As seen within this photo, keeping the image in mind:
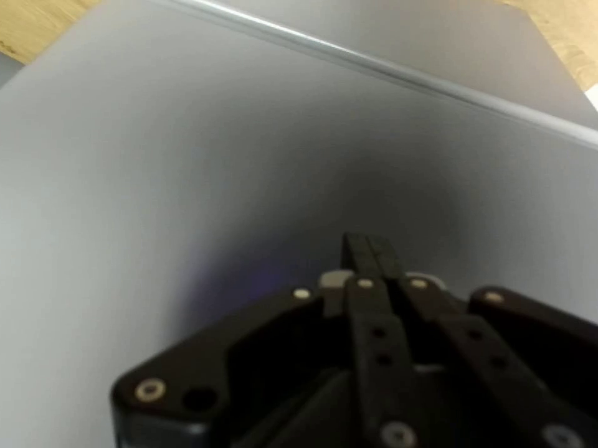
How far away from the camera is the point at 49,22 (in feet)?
2.16

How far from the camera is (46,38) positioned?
67.6cm

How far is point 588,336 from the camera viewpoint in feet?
0.35

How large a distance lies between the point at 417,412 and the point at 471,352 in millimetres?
24

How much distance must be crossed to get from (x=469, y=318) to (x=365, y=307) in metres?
0.02

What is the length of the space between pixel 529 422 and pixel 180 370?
6.2 centimetres

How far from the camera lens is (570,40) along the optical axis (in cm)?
62.7

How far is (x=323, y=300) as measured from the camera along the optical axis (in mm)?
122

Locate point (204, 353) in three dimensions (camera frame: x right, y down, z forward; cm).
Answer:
(-2.0, 2.7, 9.5)

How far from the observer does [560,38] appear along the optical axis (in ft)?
2.06

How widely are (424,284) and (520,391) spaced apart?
0.05 meters

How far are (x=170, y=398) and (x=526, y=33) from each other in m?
0.58

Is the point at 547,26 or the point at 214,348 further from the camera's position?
the point at 547,26

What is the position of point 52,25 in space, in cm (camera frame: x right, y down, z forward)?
(-36.7, -29.6, 66.0)

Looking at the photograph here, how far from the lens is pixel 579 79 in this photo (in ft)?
2.19

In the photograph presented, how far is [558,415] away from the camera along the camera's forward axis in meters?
0.07

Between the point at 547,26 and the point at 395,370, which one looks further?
the point at 547,26

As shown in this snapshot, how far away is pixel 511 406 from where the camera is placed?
77 mm

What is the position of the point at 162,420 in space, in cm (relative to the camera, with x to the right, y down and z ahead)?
(-2.4, 3.4, 7.8)
